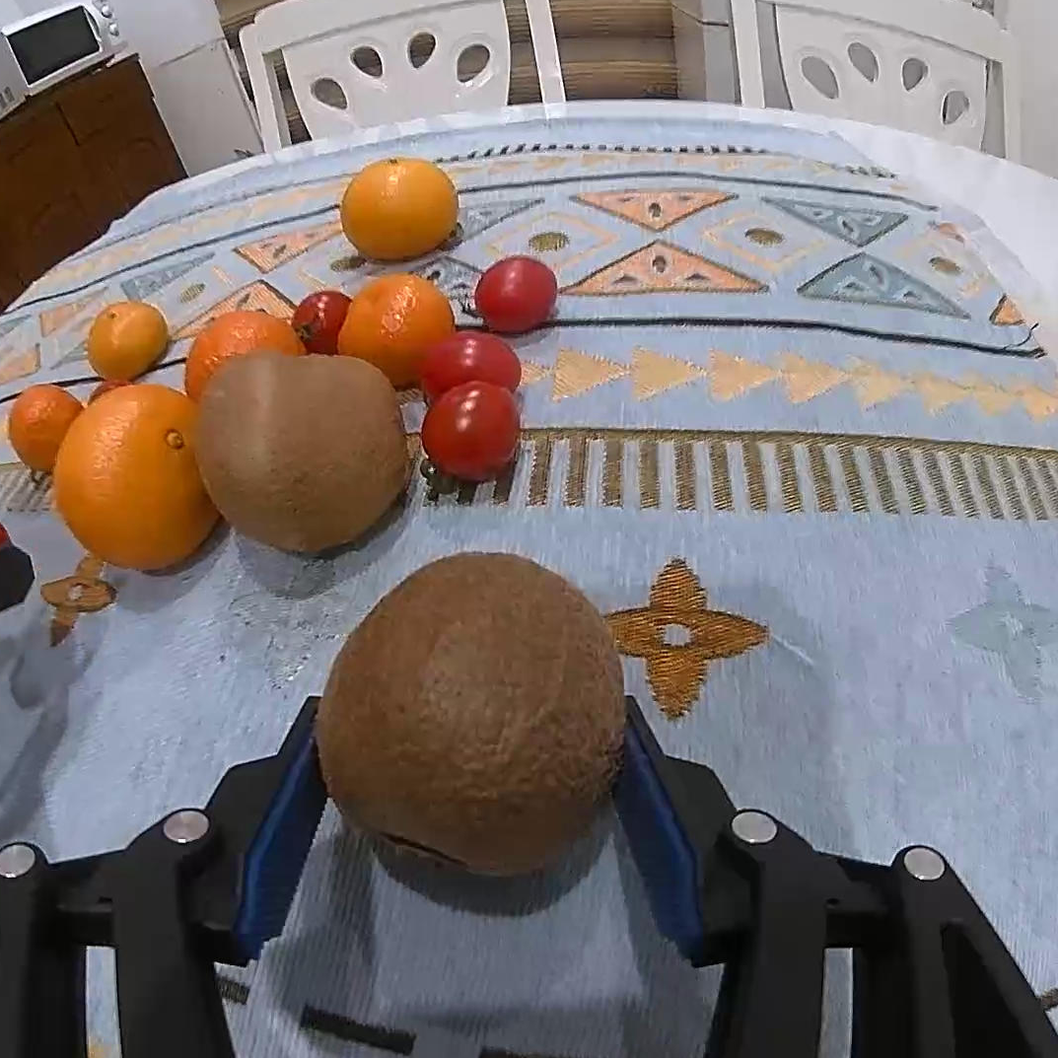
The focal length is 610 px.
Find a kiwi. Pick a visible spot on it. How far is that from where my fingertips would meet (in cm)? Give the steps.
Where the fingertips would meet: pixel (472, 727), depth ≈ 12.9 cm
Kiwi: pixel (474, 698), depth ≈ 8.7 cm
Forward = object depth − fingertip depth = 8.7 − 12.9 = -4.2 cm
Right of the fingertips ≈ 0.0 cm
Down from the fingertips ≈ -1.6 cm
Distance = √(forward² + right² + down²) = √((-4.2)² + 0.0² + (-1.6)²) = 4.5 cm
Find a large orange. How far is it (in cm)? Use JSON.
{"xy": [134, 502], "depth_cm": 15.7}
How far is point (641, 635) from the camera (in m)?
0.145
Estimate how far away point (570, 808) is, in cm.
9.0
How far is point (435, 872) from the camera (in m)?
0.123
